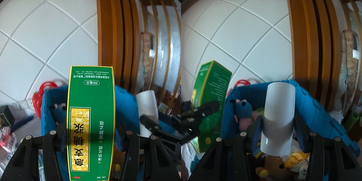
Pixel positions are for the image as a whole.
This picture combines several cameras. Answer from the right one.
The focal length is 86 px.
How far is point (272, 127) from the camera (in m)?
0.10
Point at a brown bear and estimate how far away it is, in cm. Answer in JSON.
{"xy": [274, 164], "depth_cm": 21.0}
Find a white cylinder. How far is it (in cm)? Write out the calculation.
Location: (279, 111)
Edge pixels: (263, 117), (293, 121)
Apparent span = √((293 − 263)² + (121 − 117)²) = 30 px
Actual span ≈ 3.9 cm
Distance from the camera = focal length × actual span ÷ apparent span = 86 × 3.9 ÷ 30 = 11.2 cm
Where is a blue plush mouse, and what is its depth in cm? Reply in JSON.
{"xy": [244, 108], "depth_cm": 41.8}
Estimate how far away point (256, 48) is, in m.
0.59
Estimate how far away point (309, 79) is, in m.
0.72
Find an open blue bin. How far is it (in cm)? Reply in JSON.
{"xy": [314, 111], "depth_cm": 30.6}
